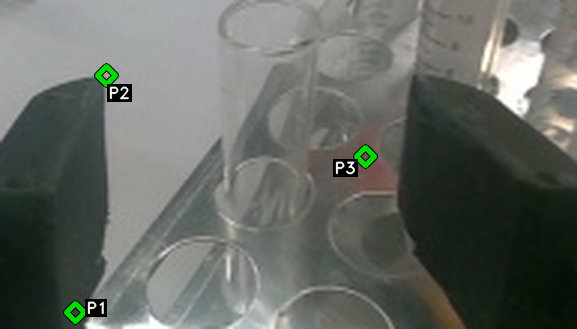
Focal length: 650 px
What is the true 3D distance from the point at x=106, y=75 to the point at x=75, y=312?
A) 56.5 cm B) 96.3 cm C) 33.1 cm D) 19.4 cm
D) 19.4 cm
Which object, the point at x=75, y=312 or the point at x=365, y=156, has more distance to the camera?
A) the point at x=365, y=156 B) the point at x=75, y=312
A) the point at x=365, y=156
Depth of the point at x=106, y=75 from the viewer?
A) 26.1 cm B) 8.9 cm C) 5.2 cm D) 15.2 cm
A) 26.1 cm
